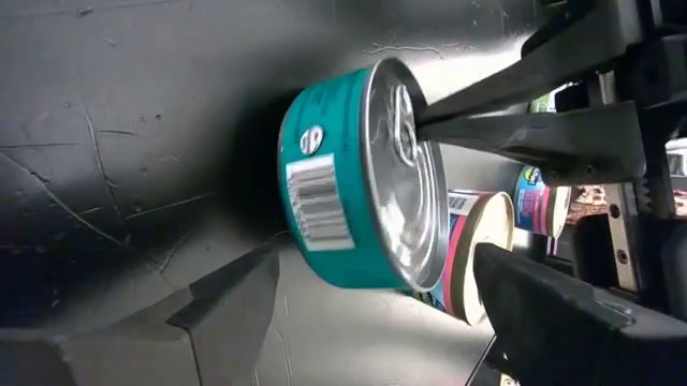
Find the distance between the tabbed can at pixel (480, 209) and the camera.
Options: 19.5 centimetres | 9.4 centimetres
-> 19.5 centimetres
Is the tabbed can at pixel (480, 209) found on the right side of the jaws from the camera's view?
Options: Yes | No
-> Yes
